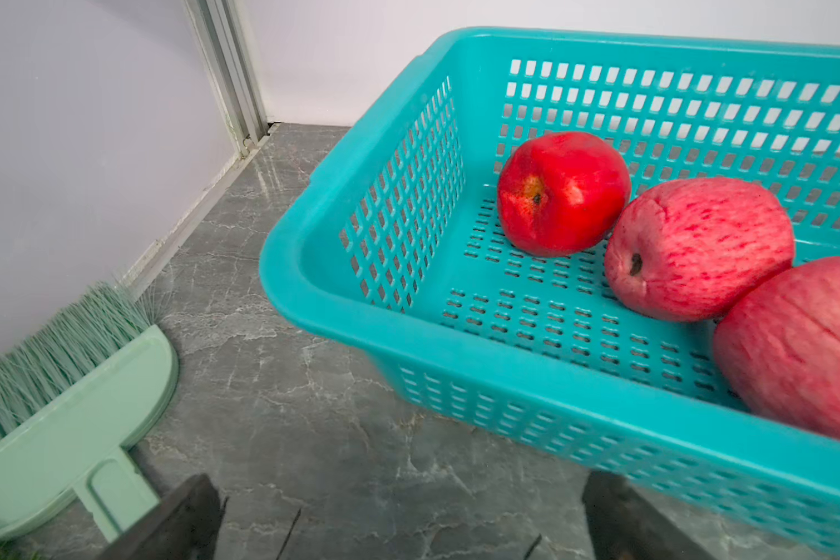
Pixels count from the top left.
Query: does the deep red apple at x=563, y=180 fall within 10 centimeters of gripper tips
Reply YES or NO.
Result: NO
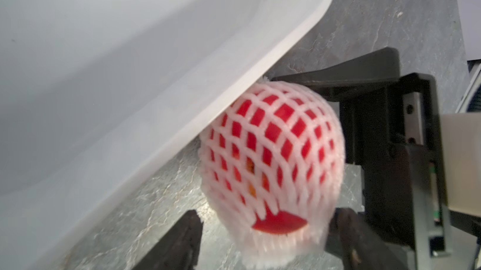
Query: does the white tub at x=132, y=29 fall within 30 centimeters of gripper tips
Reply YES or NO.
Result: YES
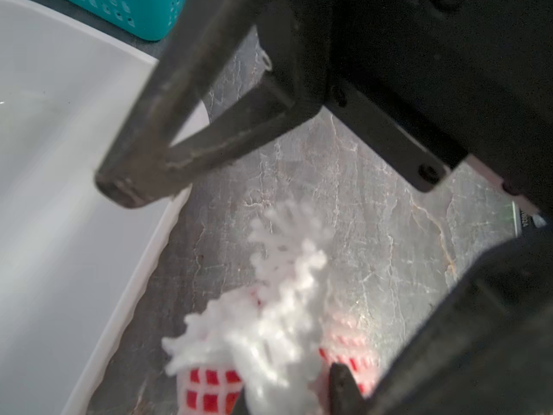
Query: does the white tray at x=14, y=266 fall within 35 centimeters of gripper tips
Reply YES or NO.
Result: YES
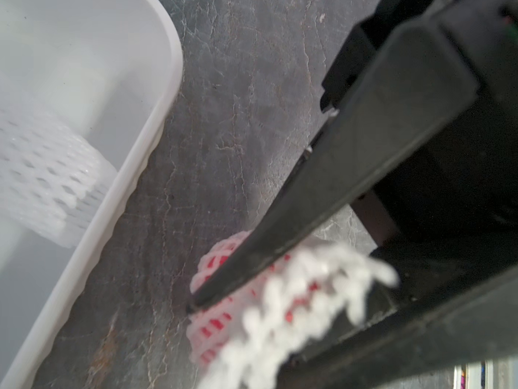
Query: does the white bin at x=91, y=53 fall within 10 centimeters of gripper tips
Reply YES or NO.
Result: NO
